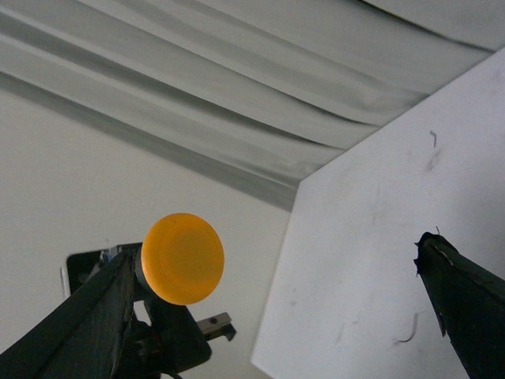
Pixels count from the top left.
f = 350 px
The TCP, moving up or down in the tool frame to center on the yellow cap at (182,254), needs to go 3.2 cm down.
Taken left-right from the claw, the yellow cap at (182,254) is located 3.0 cm left.
Only counting the approach direction, the yellow cap at (182,254) is forward of the fingertip plane by 3.3 cm.
